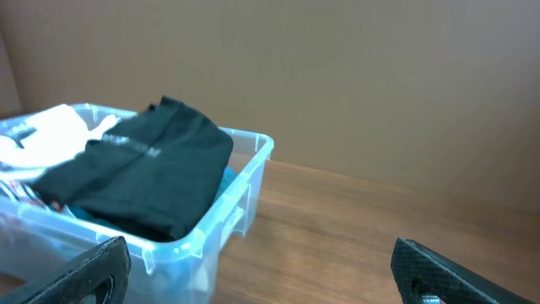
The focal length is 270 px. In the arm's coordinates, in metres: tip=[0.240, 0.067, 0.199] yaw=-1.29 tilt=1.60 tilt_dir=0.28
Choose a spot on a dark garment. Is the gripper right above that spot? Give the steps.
Dark garment: pixel (141, 181)
Spot straight below the gripper: below the picture
Gap right in the picture ~ -0.125 m
Gap up in the picture ~ 0.176 m
Picture right, in the arm's axes = (cos(yaw), sin(yaw)) = (cos(-1.29), sin(-1.29)) = (0.277, -0.961)
Picture up, in the arm's axes = (-sin(yaw), cos(yaw)) = (0.961, 0.277)
Move = gap right * picture right + gap up * picture up = -0.125 * (0.277, -0.961) + 0.176 * (0.961, 0.277) = (0.135, 0.169) m
Goal = tip + move = (0.240, 0.067) + (0.135, 0.169) = (0.375, 0.236) m
Distance to move = sqrt(0.135**2 + 0.169**2) = 0.216 m
Lined up (within 0.02 m)? 0.216 >= 0.02, so no
